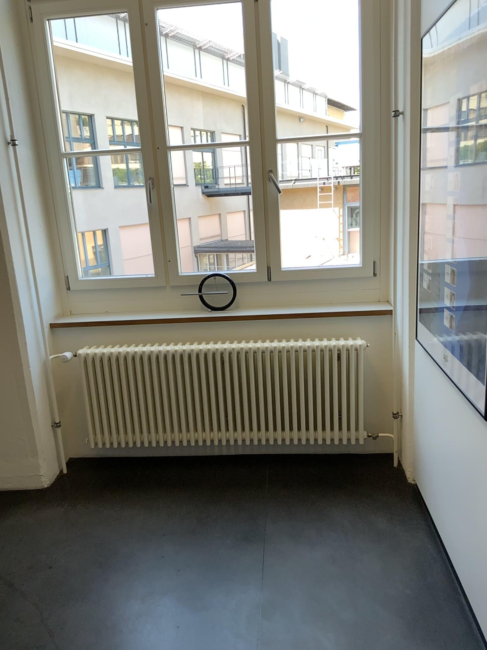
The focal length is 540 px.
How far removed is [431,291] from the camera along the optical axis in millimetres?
2156

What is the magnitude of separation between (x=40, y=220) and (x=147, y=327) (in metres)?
0.85

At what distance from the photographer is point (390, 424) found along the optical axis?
123 inches

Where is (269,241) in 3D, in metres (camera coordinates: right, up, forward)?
(0.15, 0.44, 3.14)

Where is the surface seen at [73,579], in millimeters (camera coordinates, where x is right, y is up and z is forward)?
(-716, -1106, 2291)

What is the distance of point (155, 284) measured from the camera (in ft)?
10.8

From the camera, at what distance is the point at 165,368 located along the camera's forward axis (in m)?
3.03

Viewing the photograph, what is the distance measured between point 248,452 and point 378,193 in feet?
5.49

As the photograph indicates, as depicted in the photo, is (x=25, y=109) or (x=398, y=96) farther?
(x=25, y=109)

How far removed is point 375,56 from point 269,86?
58 centimetres

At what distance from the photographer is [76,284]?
10.9 ft

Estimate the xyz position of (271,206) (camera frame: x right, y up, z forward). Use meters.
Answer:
(0.16, 0.64, 3.07)

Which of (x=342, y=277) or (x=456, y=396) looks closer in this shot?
(x=456, y=396)

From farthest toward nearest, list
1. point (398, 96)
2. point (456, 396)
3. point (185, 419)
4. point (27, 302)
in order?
1. point (185, 419)
2. point (27, 302)
3. point (398, 96)
4. point (456, 396)

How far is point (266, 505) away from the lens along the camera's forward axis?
2730mm

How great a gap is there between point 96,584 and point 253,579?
66 centimetres

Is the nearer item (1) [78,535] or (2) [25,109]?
(1) [78,535]

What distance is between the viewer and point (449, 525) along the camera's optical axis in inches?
83.8

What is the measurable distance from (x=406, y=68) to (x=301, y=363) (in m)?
1.53

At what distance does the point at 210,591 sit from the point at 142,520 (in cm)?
62

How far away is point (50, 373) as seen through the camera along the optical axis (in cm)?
319

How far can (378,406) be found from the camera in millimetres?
3137

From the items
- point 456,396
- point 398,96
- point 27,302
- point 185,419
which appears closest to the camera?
point 456,396
